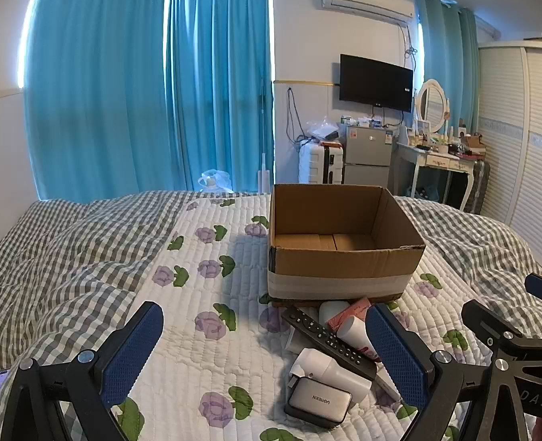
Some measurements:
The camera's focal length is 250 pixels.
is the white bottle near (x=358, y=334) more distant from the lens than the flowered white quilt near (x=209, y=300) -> nope
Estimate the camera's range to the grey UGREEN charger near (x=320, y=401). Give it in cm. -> Maybe 20.9 cm.
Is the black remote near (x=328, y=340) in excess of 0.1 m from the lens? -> yep
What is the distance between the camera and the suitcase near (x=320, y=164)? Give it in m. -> About 1.793 m.
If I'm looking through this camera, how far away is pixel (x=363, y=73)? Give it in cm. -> The camera is 177.9 cm from pixel (x=363, y=73).
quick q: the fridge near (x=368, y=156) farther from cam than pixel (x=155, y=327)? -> yep
